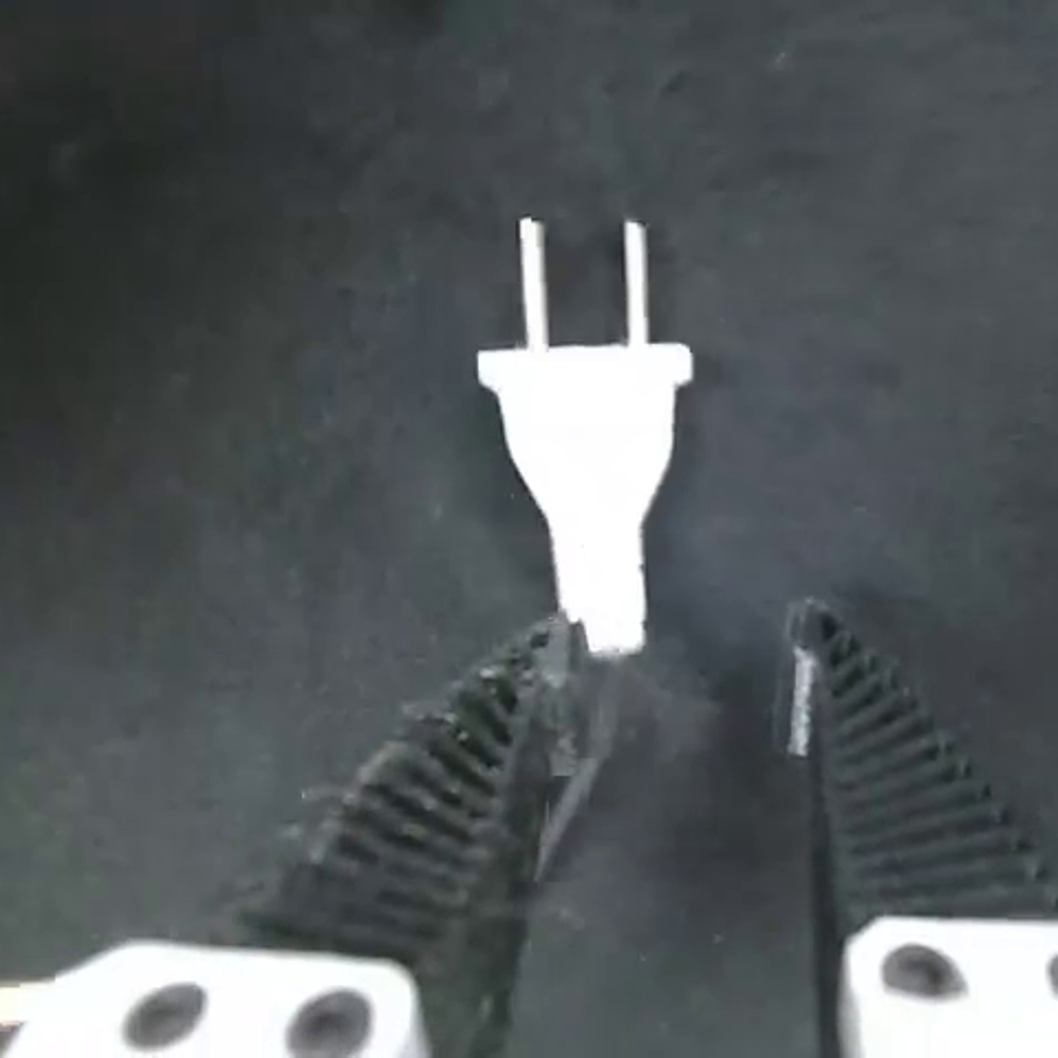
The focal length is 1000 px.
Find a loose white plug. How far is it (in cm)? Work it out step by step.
Position in the image: (585, 422)
Edge pixels: (511, 460), (675, 402)
Span in pixels = √((675 - 511)² + (460 - 402)²) = 174 px
Physical span ≈ 2.0 cm
Depth = focal length × physical span / span in pixels = 1000 × 2.0 / 174 = 11.5 cm
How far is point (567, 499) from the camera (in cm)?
11.7
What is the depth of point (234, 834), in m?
0.141
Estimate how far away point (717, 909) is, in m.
0.154
